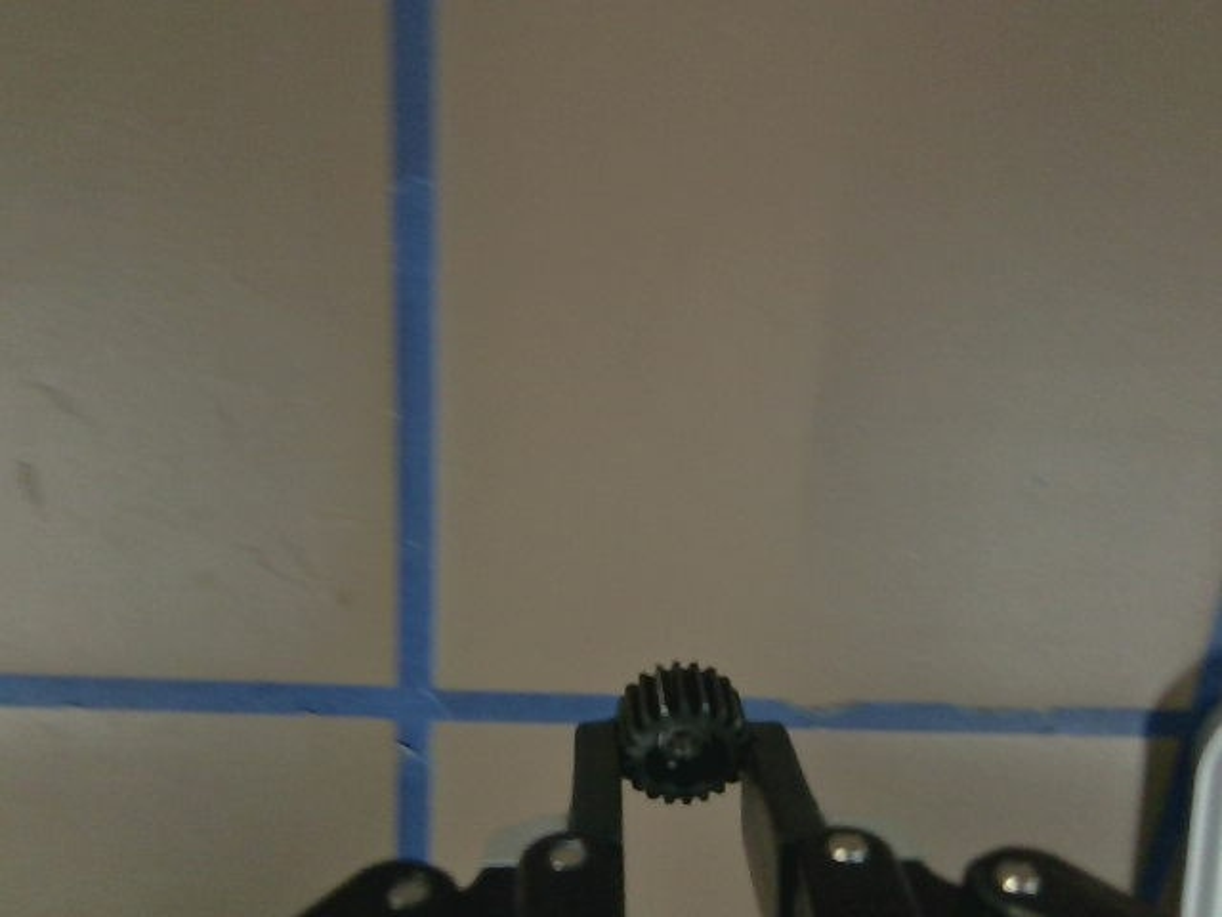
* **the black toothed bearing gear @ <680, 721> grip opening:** 2.0 cm
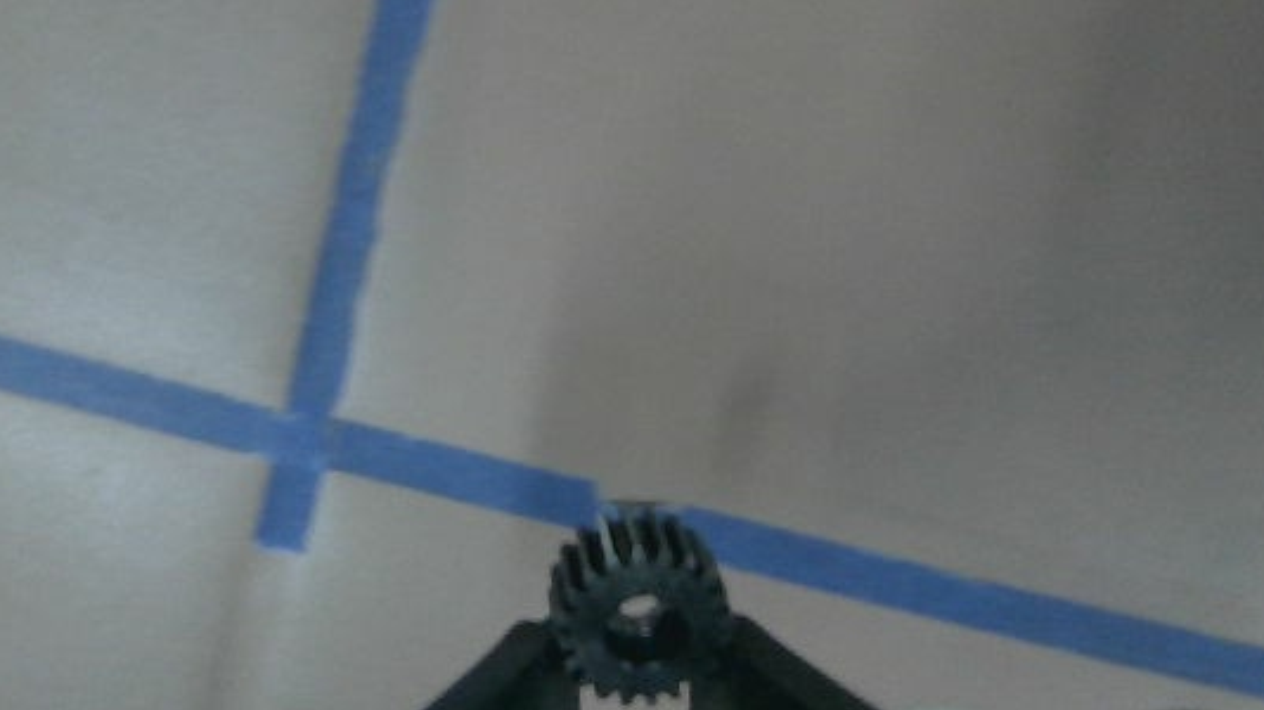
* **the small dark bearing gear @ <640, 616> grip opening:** 2.2 cm
